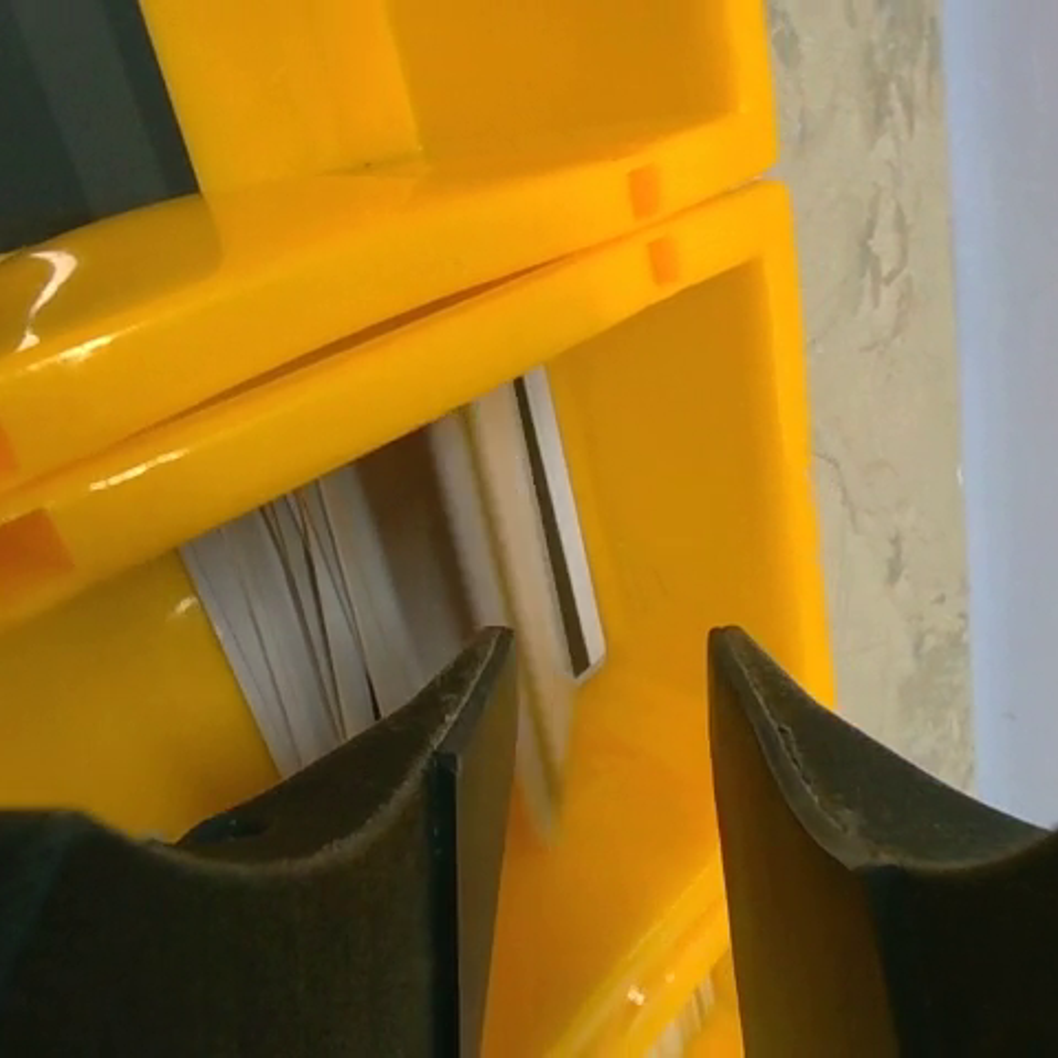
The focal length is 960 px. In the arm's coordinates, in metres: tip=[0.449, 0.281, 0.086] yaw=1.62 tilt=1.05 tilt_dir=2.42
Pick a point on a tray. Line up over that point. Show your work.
Tray: pixel (686, 441)
Where the gripper would land: (387, 582)
Error right in the picture ≈ 0.038 m
Error up in the picture ≈ 0.026 m
Picture right, in the arm's axes = (cos(yaw), sin(yaw)) = (cos(1.62), sin(1.62)) = (-0.049, 0.999)
Picture up, in the arm's axes = (-sin(yaw), cos(yaw)) = (-0.999, -0.049)
Move = error right × picture right + error up × picture up = 0.038 × (-0.049, 0.999) + 0.026 × (-0.999, -0.049) = (-0.028, 0.037) m
Goal = tip + move = (0.449, 0.281) + (-0.028, 0.037) = (0.421, 0.318) m
Length of the move = √((-0.028)² + 0.037²) = 0.046 m
Lined up to begin with (within 0.02 m)? 0.046 ≥ 0.02, so no
